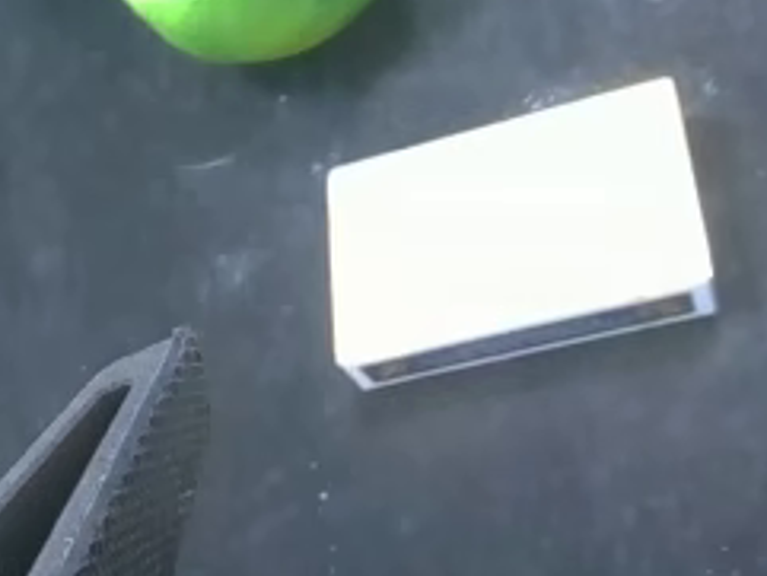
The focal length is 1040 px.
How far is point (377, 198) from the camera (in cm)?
28.2
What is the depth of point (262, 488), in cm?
27.7
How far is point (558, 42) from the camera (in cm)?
30.6
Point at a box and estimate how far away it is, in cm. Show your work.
Pixel: (520, 227)
Opposite edges: (329, 274), (699, 193)
Size in the image = √((699 - 329)² + (274 - 193)²) = 379 px
Real size ≈ 9.9 cm
Distance = focal length × real size / size in the image = 1040 × 9.9 / 379 = 27.2 cm
